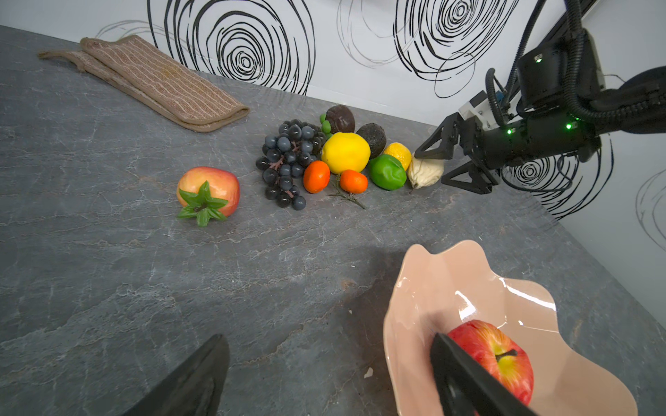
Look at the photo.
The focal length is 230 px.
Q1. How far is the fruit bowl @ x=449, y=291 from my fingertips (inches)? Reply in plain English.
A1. That's about 9.3 in.

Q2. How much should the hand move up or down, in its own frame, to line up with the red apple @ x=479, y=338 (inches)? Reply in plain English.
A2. You'd move 3.8 in down.

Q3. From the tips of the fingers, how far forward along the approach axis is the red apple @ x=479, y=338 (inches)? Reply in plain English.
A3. 2.8 in ahead.

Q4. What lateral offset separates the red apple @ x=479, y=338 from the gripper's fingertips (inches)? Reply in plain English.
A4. For the red apple @ x=479, y=338: 5.2 in right.

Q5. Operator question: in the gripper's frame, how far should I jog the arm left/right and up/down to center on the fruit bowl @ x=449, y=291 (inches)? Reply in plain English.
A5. You'd move 5.7 in right and 4.6 in down.

